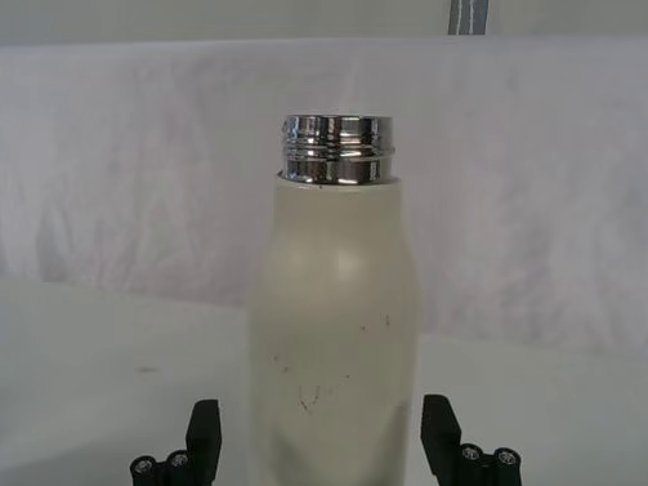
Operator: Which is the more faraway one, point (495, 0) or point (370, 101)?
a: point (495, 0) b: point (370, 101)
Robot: a: point (495, 0)
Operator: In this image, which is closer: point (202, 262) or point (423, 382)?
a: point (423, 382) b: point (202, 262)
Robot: a: point (423, 382)
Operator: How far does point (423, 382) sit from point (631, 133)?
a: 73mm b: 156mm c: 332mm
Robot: c: 332mm
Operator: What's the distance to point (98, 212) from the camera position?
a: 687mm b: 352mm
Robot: a: 687mm
